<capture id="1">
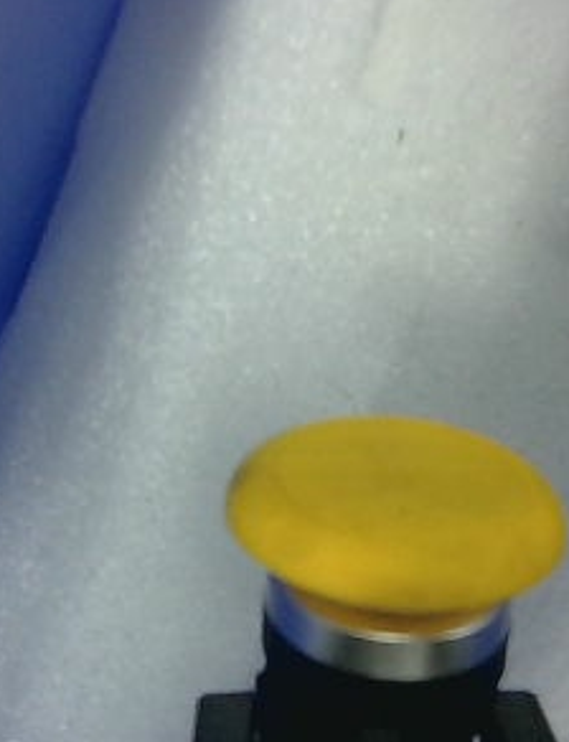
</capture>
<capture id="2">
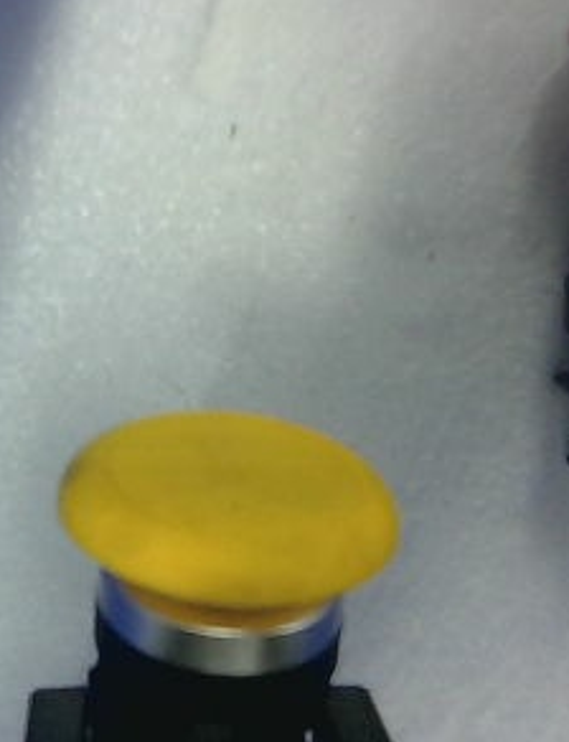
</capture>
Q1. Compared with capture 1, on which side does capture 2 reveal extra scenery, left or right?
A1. right

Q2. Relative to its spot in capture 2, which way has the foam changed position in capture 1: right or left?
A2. right

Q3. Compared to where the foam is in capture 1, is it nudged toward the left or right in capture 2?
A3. left

